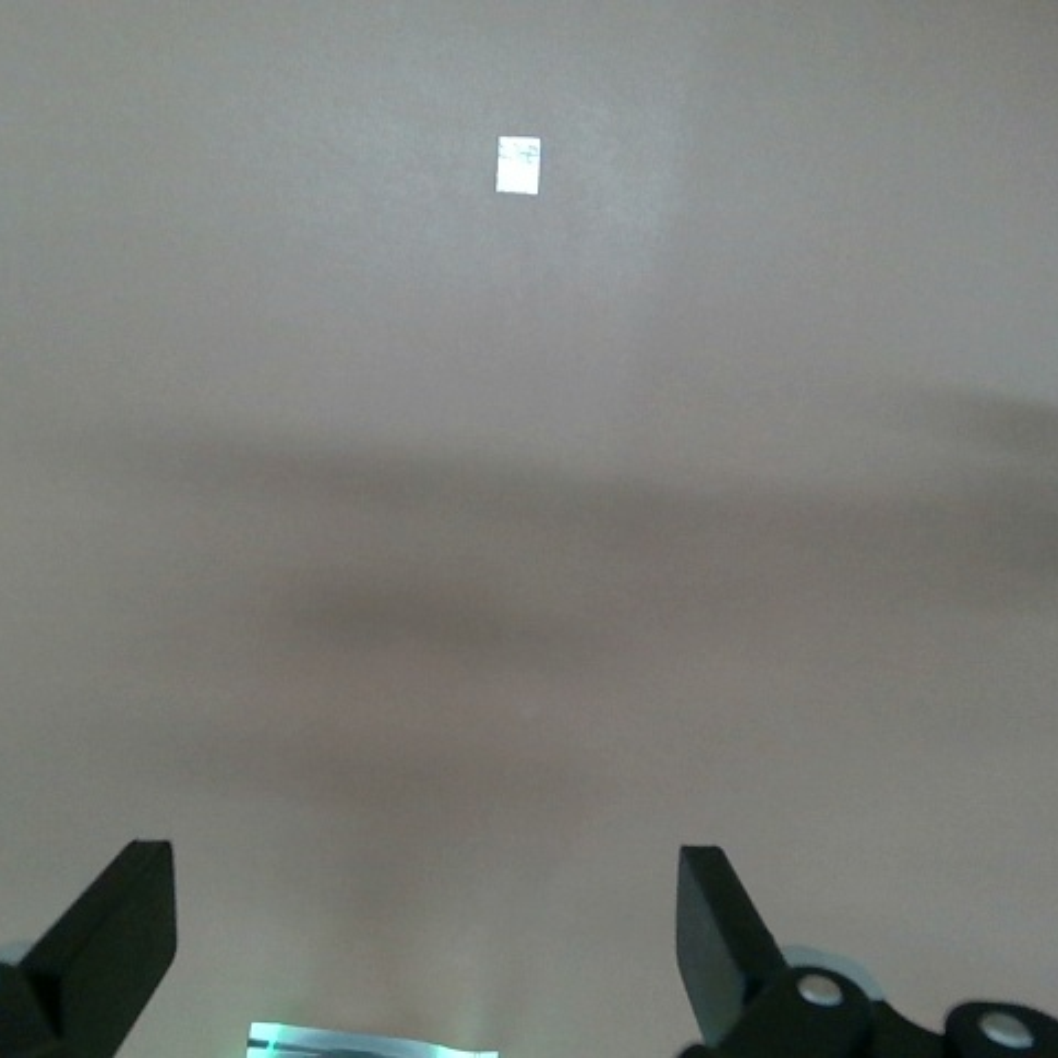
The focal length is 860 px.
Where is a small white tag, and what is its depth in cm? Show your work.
Pixel: (516, 153)
Edge pixels: (517, 137), (517, 192)
Size in pixels = 192 − 137 = 55 px
Actual size ≈ 3.0 cm
Depth = focal length × actual size / size in pixels = 860 × 3.0 / 55 = 46.9 cm
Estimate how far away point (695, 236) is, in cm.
50.8
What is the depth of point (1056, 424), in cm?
54.3
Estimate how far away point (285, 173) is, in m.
0.495
